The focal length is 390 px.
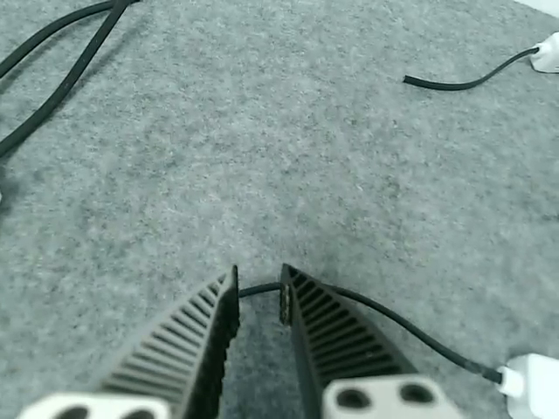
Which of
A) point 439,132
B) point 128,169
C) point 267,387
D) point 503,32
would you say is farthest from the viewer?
point 503,32

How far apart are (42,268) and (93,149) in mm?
60

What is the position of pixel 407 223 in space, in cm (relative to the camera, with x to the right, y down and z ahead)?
(6.8, 0.6, 20.6)

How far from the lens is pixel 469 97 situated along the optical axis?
0.852 feet

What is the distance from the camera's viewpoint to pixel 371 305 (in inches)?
7.10

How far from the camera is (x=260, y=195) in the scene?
195 millimetres

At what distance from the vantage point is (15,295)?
0.156 meters

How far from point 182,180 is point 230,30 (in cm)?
10.9

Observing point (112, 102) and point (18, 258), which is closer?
point (18, 258)

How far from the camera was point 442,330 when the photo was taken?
18.4cm

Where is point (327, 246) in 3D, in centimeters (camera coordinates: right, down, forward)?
(2.4, 1.7, 19.0)

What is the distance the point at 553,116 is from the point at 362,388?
27.4cm

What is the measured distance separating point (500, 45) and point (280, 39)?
6.74 inches

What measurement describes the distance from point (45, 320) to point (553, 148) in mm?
297

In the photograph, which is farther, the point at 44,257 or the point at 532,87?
the point at 532,87

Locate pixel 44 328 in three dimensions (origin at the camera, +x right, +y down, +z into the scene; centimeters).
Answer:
(-9.0, 4.5, 15.3)

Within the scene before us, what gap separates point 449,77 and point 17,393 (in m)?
0.289

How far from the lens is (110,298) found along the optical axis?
0.531ft

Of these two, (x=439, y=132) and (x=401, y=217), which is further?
(x=439, y=132)

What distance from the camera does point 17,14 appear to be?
8.42 inches

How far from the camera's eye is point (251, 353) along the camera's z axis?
0.537 ft

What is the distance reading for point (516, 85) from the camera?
0.274m

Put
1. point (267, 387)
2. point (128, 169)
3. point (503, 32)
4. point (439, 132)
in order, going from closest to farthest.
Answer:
1. point (267, 387)
2. point (128, 169)
3. point (439, 132)
4. point (503, 32)
